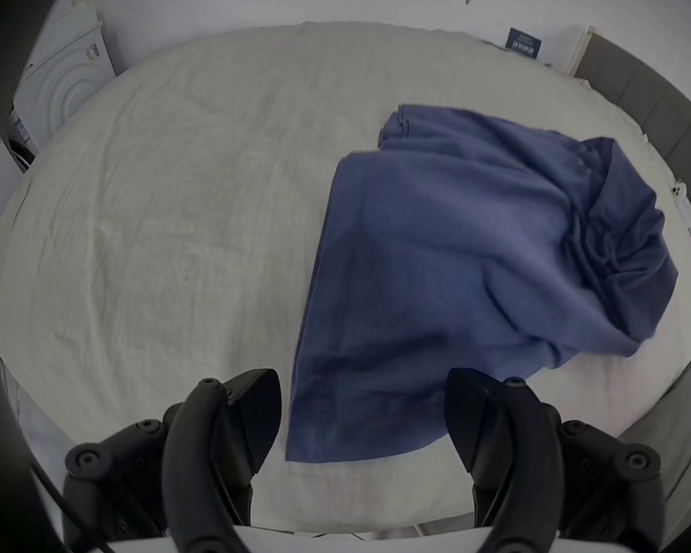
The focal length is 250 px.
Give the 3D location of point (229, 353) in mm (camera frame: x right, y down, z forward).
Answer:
(-65, 43, 126)

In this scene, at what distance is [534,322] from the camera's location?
0.440 feet

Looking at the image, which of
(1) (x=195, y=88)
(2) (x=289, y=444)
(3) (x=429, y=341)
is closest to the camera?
(2) (x=289, y=444)

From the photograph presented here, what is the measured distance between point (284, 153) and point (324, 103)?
0.314 ft

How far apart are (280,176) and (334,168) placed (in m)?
0.043

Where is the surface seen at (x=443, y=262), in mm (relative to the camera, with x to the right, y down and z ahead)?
(63, -9, 151)

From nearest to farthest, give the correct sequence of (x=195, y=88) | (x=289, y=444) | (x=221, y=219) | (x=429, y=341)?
1. (x=289, y=444)
2. (x=429, y=341)
3. (x=221, y=219)
4. (x=195, y=88)

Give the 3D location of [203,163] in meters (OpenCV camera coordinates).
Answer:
(-0.132, -0.100, 0.189)

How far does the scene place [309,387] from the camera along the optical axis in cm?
12.8

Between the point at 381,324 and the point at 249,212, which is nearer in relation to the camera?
the point at 381,324

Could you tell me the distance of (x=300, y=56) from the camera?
0.995 ft

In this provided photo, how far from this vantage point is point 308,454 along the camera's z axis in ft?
0.363

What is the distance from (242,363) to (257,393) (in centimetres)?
3.6

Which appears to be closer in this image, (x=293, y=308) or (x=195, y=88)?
(x=293, y=308)

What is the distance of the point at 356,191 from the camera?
0.163 metres

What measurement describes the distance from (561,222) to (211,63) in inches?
24.31

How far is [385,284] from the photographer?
0.497 feet

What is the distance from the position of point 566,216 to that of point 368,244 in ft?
0.579

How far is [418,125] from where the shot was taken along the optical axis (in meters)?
0.197

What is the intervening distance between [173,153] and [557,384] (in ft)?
1.307

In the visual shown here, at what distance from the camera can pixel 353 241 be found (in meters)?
0.161

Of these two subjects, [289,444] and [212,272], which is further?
[212,272]

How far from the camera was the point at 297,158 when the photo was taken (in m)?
0.189
